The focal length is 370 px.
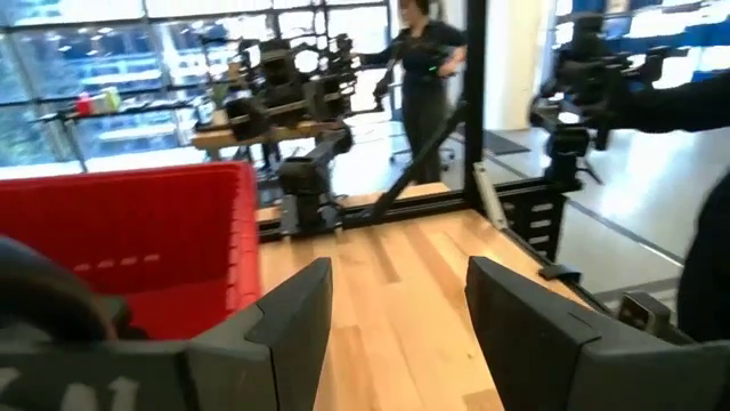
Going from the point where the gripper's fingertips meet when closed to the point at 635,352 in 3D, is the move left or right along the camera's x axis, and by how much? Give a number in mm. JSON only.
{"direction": "right", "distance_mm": 25}

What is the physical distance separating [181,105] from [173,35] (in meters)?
0.785

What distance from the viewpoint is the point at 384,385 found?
1.389 ft

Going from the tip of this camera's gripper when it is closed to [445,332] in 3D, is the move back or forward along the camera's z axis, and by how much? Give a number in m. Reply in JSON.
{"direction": "forward", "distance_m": 0.383}

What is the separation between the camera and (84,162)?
424.1 centimetres

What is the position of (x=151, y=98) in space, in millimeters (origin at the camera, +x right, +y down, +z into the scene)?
(-2544, -1295, 4303)

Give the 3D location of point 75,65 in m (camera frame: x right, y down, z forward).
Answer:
(-3.287, -1.614, 4.113)

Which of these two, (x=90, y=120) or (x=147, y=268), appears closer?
(x=147, y=268)

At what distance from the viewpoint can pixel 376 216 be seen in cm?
80.4

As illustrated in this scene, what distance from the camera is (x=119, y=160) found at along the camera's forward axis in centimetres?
426.3

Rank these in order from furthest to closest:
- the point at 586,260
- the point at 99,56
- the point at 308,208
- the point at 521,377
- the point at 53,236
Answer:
the point at 99,56
the point at 586,260
the point at 308,208
the point at 53,236
the point at 521,377

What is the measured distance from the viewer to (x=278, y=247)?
74.5 centimetres

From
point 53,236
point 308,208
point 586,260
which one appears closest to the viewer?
point 53,236

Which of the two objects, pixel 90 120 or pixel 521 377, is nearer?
pixel 521 377

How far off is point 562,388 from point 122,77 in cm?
527.0

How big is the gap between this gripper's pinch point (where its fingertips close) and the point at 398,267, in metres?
0.542

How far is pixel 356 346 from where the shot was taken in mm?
483

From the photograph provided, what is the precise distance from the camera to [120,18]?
403.4 centimetres

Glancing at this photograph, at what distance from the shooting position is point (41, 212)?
0.511 metres

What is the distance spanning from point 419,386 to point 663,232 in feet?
8.483

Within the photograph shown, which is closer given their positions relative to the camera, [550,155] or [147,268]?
[147,268]

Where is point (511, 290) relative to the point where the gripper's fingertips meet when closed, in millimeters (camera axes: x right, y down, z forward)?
(21, -1, -30)

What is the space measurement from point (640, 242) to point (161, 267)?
256.4cm

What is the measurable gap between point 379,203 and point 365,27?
13.370ft

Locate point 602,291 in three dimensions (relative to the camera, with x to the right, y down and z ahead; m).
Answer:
(1.173, 0.412, 1.825)

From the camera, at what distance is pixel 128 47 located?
13.565ft

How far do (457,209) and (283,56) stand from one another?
494 millimetres
